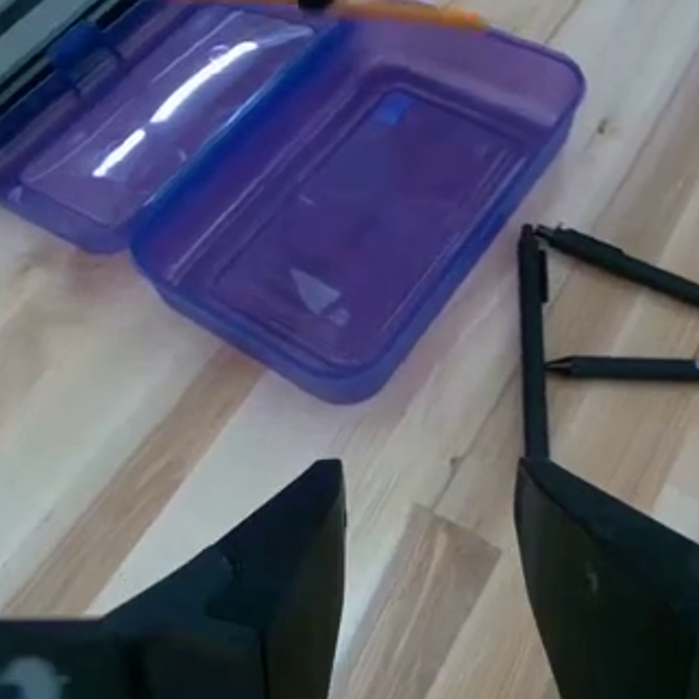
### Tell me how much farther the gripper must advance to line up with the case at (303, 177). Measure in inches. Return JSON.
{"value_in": 12}

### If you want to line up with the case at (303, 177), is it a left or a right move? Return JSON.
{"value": "left"}

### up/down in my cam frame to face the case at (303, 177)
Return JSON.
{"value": "up"}

